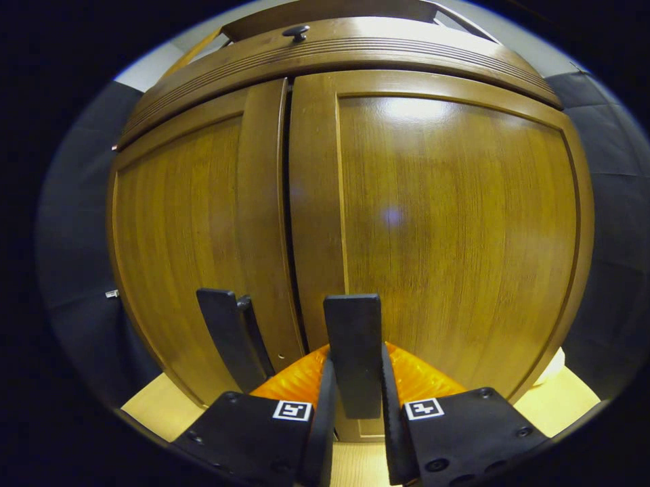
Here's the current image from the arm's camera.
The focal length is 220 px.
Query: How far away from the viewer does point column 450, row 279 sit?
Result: 12.5 centimetres
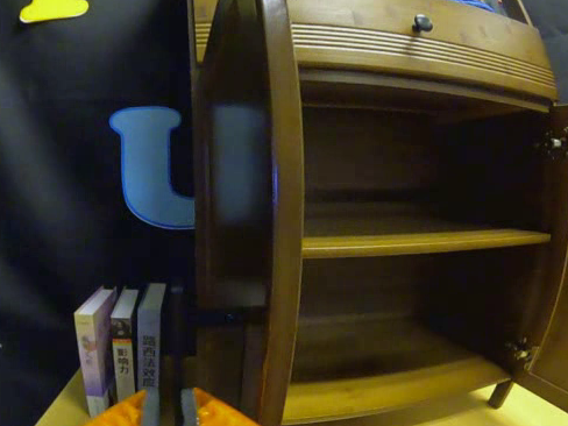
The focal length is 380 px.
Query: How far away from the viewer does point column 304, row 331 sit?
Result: 79.0 centimetres
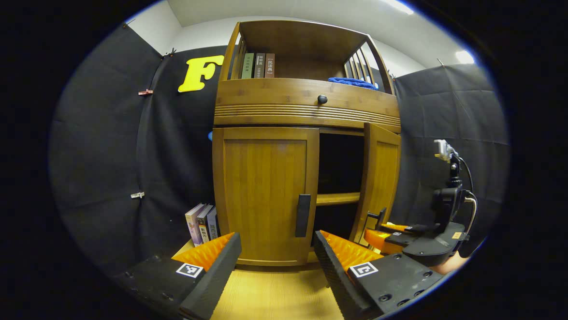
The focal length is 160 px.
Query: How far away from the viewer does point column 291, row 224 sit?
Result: 40.9 centimetres
